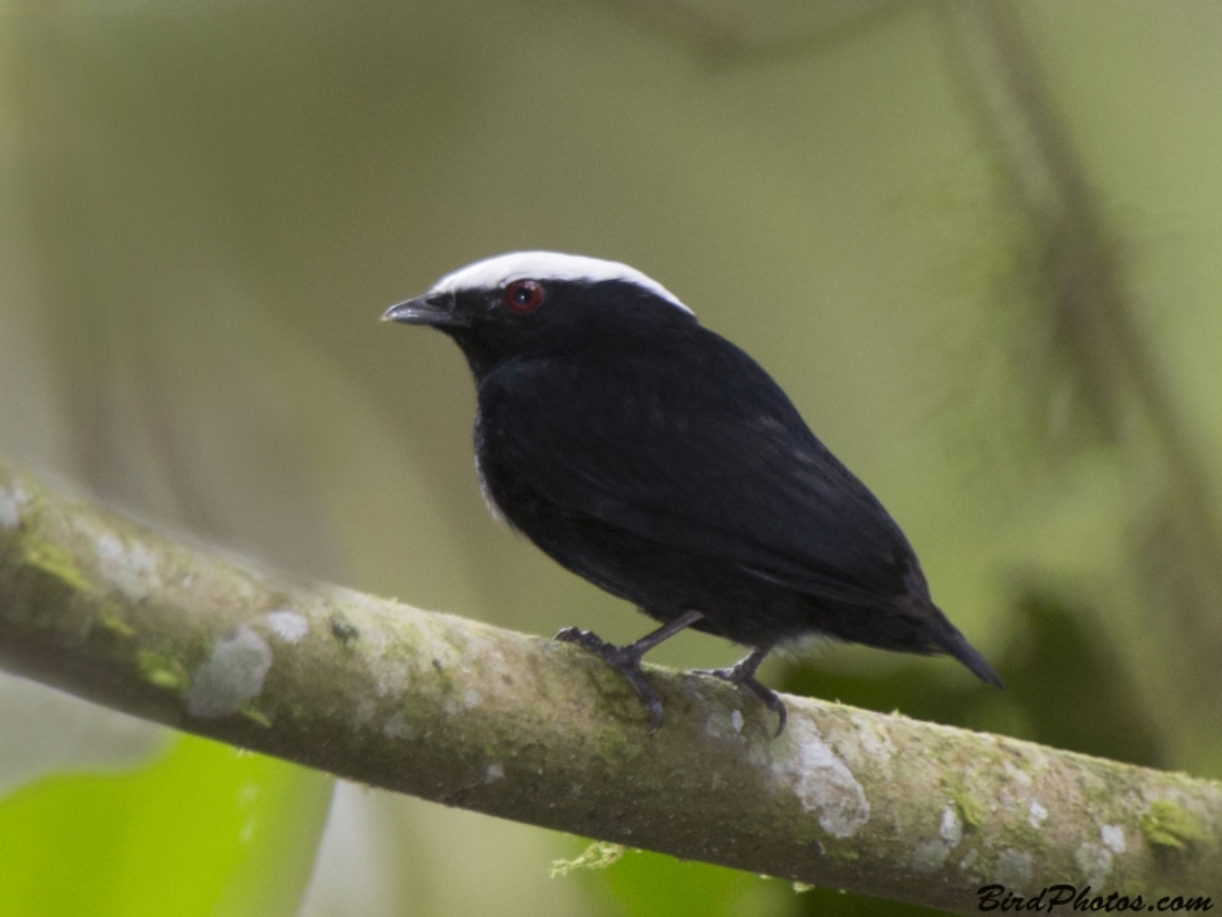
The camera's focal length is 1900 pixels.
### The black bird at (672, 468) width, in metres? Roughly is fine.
0.04

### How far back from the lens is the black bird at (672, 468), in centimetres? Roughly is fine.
23

